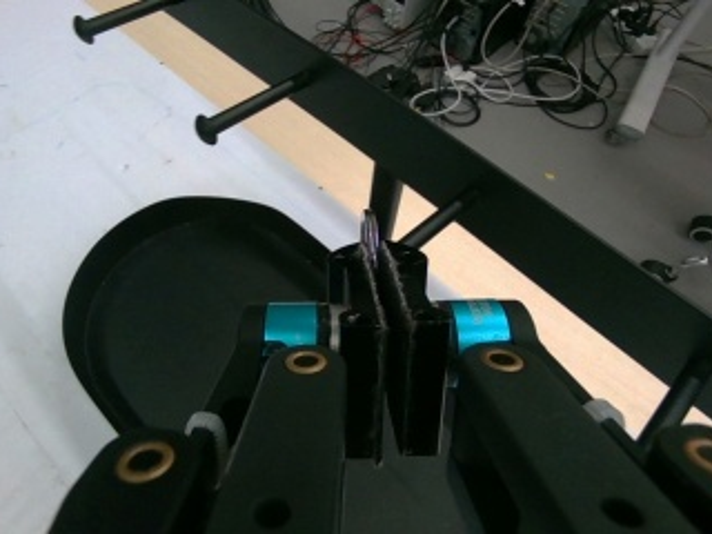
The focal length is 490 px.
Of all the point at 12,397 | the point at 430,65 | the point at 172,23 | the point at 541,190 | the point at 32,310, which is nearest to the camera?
the point at 12,397

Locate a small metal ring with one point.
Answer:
[368,232]

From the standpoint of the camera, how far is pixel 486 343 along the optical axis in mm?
76

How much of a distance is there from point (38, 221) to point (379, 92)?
295mm

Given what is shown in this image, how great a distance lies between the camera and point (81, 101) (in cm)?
38.4

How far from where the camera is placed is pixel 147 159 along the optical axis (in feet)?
1.18

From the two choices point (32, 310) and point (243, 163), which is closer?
point (32, 310)

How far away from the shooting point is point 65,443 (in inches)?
10.02

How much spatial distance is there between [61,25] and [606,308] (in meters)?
0.51

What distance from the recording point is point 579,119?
1537 millimetres

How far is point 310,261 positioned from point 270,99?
0.19m

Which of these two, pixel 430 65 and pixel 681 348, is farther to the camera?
pixel 430 65

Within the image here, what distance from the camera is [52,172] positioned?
34.5 cm

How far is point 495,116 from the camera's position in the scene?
1.51m

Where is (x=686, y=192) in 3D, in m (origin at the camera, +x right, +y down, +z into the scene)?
(0.935, -0.212, 1.434)

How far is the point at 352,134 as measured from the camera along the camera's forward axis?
0.15 meters

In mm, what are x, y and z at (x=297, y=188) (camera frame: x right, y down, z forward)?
(-45, -59, 361)

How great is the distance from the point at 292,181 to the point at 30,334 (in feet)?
0.67
